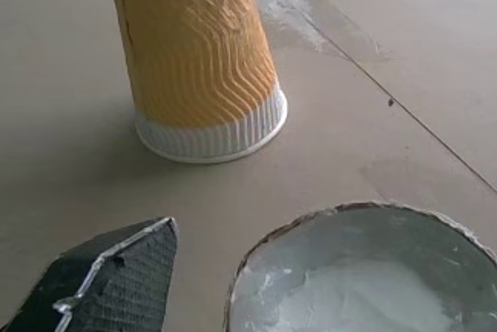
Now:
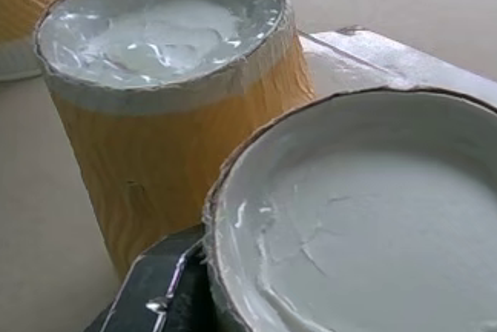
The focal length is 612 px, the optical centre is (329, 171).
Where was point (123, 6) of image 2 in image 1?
[325, 256]
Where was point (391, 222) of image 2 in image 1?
out of view
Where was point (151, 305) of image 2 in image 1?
on the gripper
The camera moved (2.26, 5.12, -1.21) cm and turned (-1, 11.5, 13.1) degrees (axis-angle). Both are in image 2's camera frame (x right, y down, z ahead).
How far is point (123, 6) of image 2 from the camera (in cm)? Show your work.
Match in image 1: (325, 256)
Lens distortion: small
Without the rotation = (325, 256) rotated by (1, -11.5, -13.1) degrees = (220, 260)
Shift in y = 260 − 6 = 254 px
Pixels from centre = 260 − 171 = 89 px
Depth = (focal length × move down − pixels from centre × move ahead) / shift = (612 × 5.12 − 89 × (-1.21)) / 254 = (3133.44 − (-107.69)) / 254 = 3241.13 / 254 = 12.8 cm
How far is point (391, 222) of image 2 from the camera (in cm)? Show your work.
Match in image 1: out of view, so can't triangulate
Estimated depth ≈ 8.2 cm
